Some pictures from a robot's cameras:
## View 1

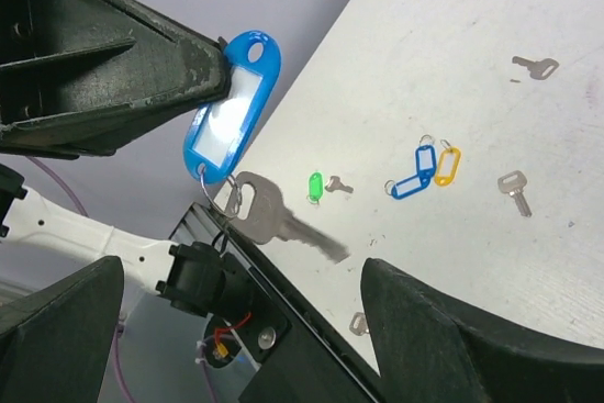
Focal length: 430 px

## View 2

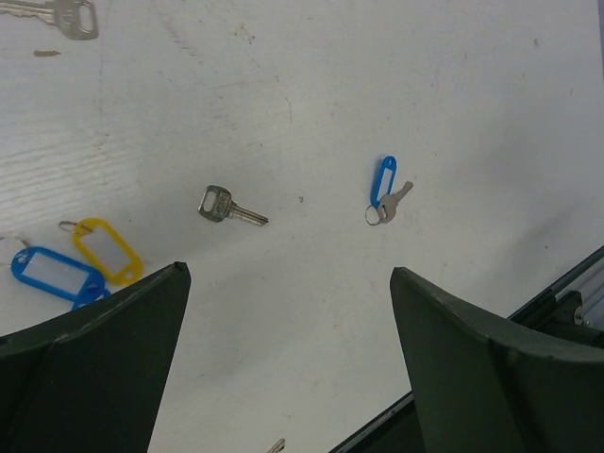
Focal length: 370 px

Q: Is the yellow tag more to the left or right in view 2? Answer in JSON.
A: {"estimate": "left"}
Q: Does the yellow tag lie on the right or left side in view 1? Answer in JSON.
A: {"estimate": "right"}
